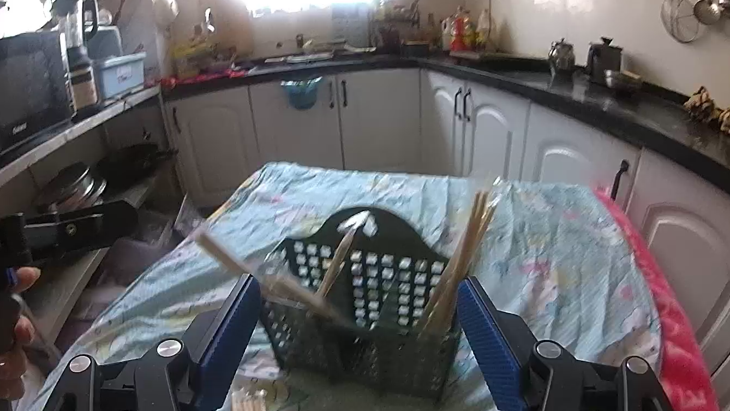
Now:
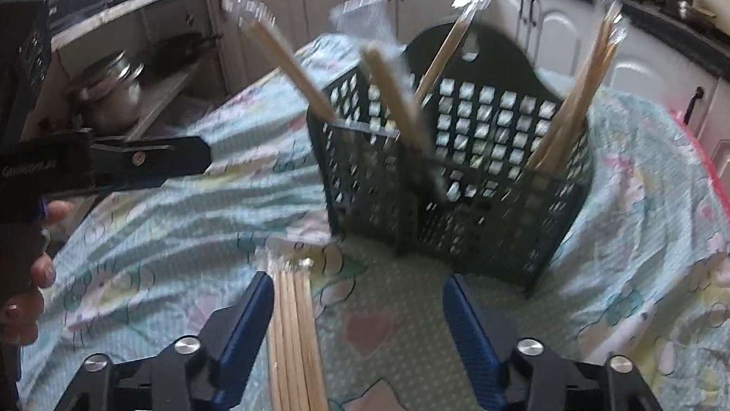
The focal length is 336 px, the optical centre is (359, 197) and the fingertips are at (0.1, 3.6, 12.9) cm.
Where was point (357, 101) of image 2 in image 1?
[288, 265]
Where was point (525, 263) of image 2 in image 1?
[431, 385]
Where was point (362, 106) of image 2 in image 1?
[293, 267]
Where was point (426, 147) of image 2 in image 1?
[335, 317]
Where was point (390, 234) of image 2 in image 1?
[323, 369]
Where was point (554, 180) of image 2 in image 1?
[436, 337]
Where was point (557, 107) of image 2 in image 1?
[445, 264]
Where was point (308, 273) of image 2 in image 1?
[264, 401]
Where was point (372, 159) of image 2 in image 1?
[300, 324]
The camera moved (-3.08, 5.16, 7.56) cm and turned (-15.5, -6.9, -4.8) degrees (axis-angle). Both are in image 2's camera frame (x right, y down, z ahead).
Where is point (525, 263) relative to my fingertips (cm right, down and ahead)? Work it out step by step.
Same point in image 1: (431, 385)
Lens distortion: too large to triangulate
Depth ≈ 20.7 cm
Right of the camera ≈ 11.4 cm
Down from the camera ≈ 4.6 cm
Offset = (right, down, depth) − fingertips = (11.4, 4.6, 20.7) − (0.1, 3.6, 12.9) = (11.3, 1.0, 7.8) cm
Between the fingers? no
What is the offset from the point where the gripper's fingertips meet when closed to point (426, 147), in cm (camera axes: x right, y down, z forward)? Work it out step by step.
Same point in image 1: (335, 317)
Lens distortion: too large to triangulate
Depth ≈ 18.8 cm
Right of the camera = (x − centre x) × depth ÷ focal length = (426 − 359) × 18.8 ÷ 336 = 3.7 cm
Down from the camera = (y − centre y) × depth ÷ focal length = (147 − 197) × 18.8 ÷ 336 = -2.8 cm
Offset = (right, down, depth) − fingertips = (3.7, -2.8, 18.8) − (0.1, 3.6, 12.9) = (3.6, -6.4, 5.9) cm
Between the fingers? no
